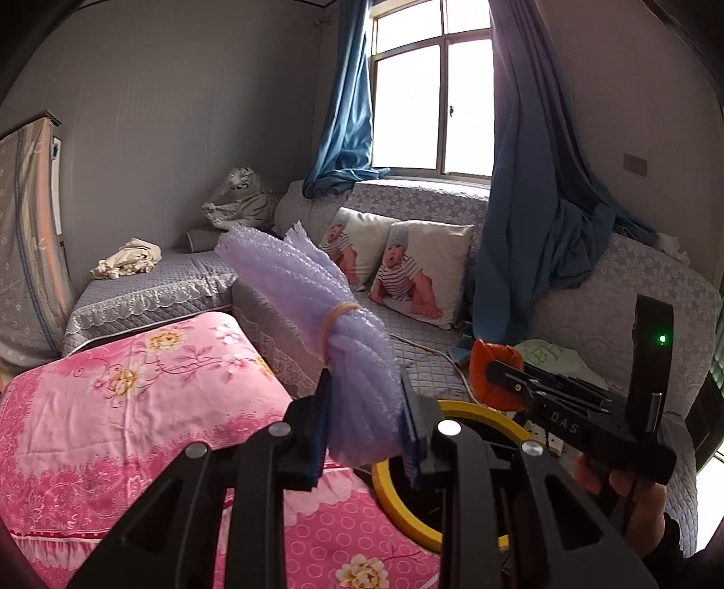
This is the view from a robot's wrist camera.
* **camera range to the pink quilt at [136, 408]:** 0.314m.
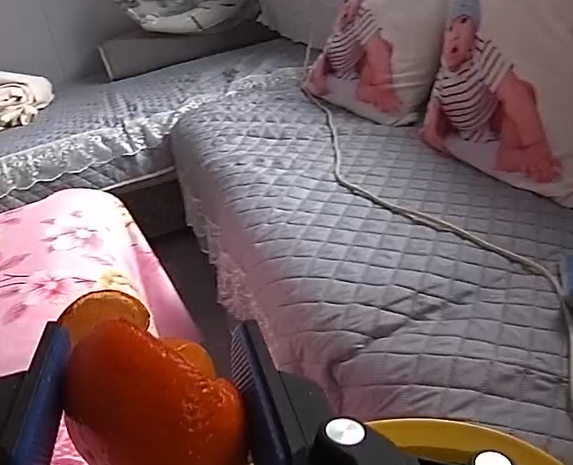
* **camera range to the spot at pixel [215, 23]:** 1.954m.
